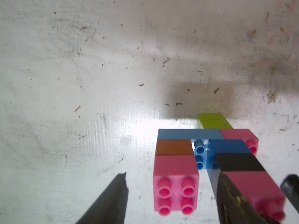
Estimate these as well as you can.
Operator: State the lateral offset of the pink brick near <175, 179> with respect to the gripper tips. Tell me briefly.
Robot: 0.002m to the right or so.
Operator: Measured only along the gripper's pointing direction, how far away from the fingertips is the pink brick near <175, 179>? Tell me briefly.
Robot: Around 0.005m to go.
